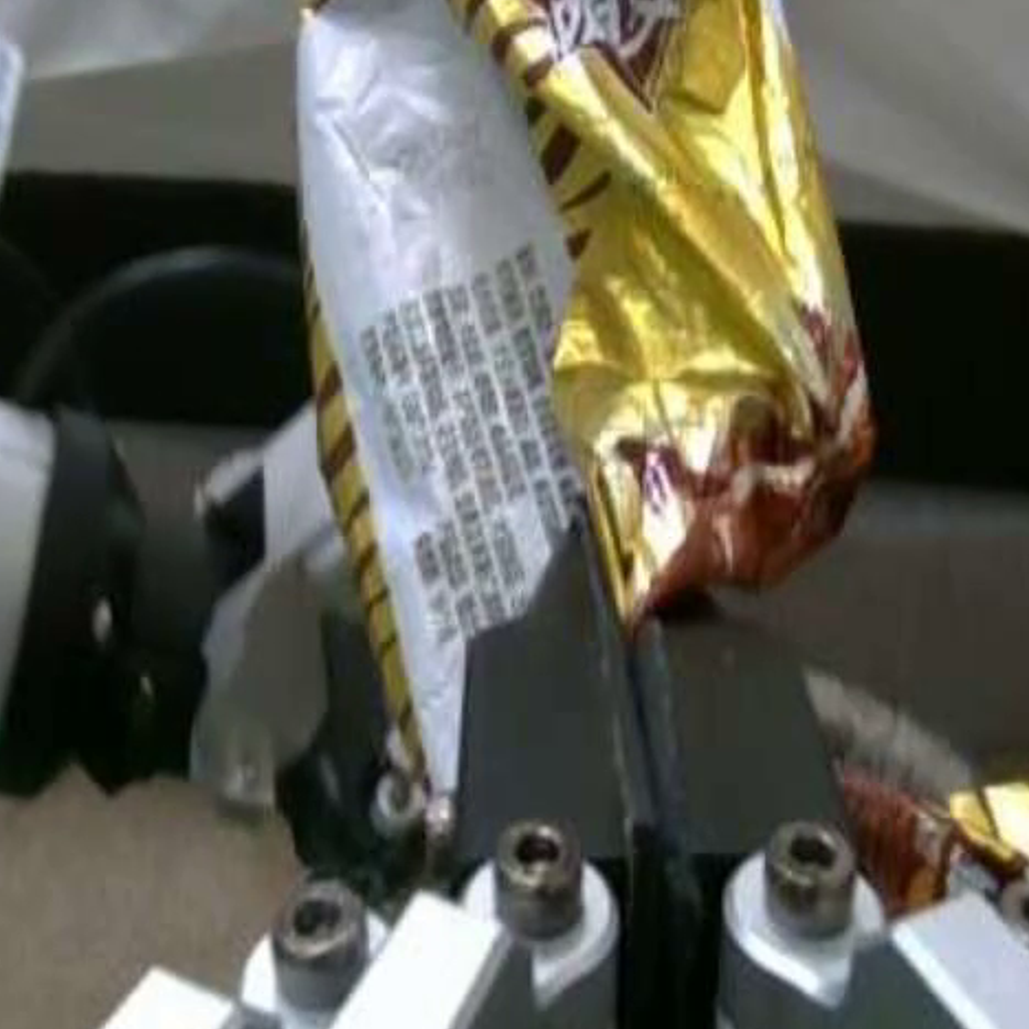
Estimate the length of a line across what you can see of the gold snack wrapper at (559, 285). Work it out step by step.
Physical size ≈ 6.7 cm
Edges: (315, 337), (833, 228)
Apparent size = √((833 − 315)² + (337 − 228)²) = 529 px
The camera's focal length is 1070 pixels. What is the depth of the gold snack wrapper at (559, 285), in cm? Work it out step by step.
Distance = focal length × physical size / apparent size = 1070 × 6.7 / 529 = 13.6 cm
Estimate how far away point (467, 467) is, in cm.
13.4
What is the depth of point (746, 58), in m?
0.13
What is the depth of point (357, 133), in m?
0.14
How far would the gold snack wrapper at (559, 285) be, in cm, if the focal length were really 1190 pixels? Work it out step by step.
Distance = focal length × physical size / apparent size = 1190 × 6.7 / 529 = 15.1 cm
